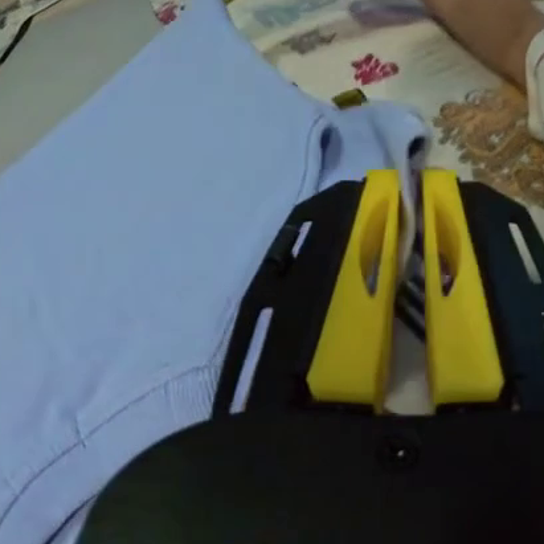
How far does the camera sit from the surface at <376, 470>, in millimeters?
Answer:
Roughly 52 millimeters.
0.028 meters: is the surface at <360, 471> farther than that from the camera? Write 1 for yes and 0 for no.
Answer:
1
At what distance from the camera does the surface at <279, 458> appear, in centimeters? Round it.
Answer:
I'd estimate 6 centimeters.
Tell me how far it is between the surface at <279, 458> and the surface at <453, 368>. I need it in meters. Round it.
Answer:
~0.04 meters
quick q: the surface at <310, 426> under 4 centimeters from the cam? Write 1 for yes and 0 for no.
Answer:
0
